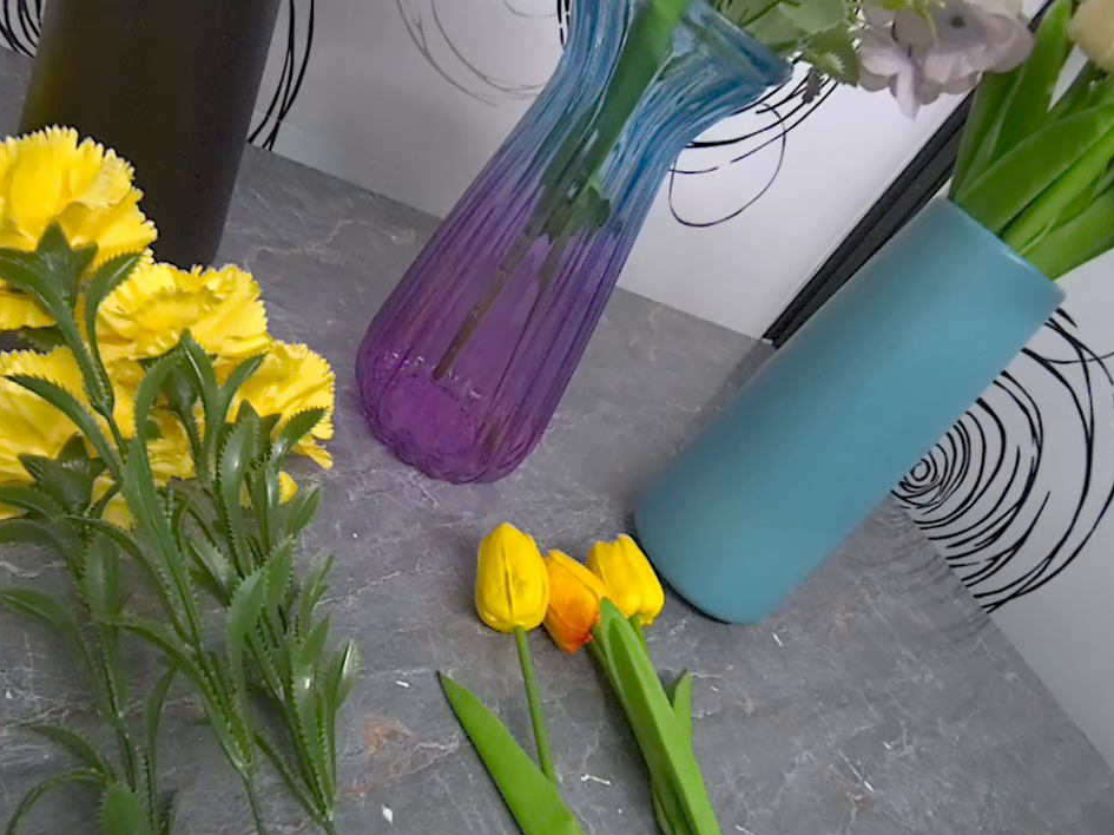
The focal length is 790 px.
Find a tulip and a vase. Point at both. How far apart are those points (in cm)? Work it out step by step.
Tulip: pixel (619, 565), depth ~ 39.3 cm
Vase: pixel (478, 334), depth ~ 36.7 cm
Difference in the image plane ~ 12.4 cm
Depth difference = 39.3 - 36.7 = 2.6 cm
Straight-line distance = sqrt(difference in the image plane**2 + depth difference**2) = sqrt(12.4**2 + 2.6**2) = 12.7 cm
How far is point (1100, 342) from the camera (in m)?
0.693
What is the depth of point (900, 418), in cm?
37.3
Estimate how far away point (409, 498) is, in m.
0.392
